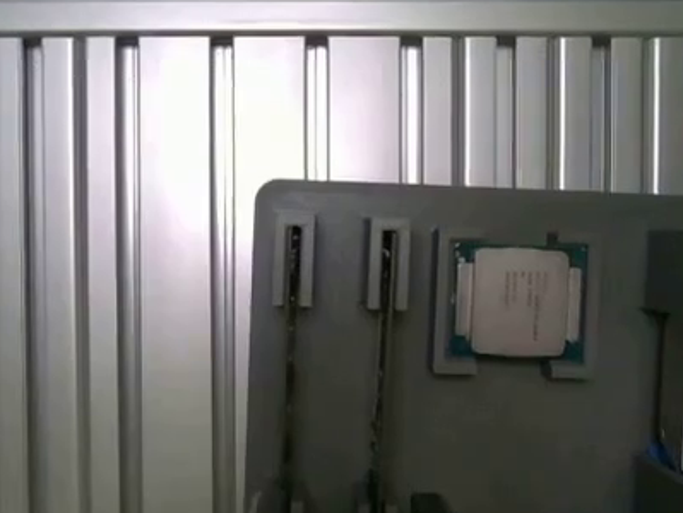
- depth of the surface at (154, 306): 0.278 m.
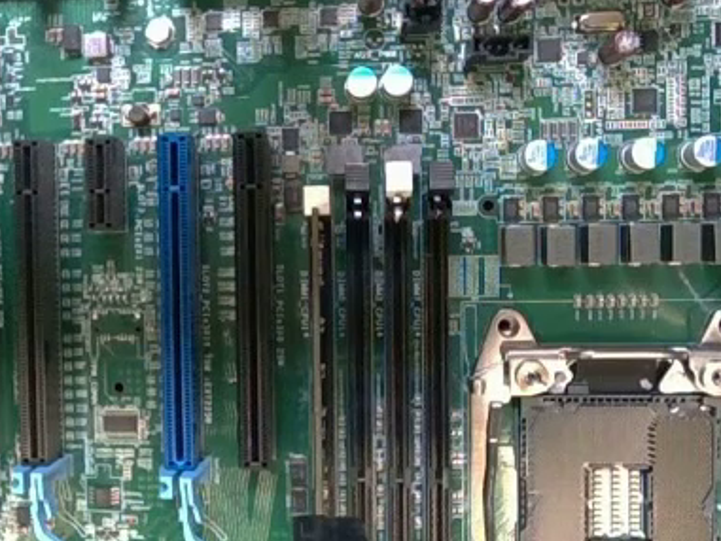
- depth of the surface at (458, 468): 0.207 m.
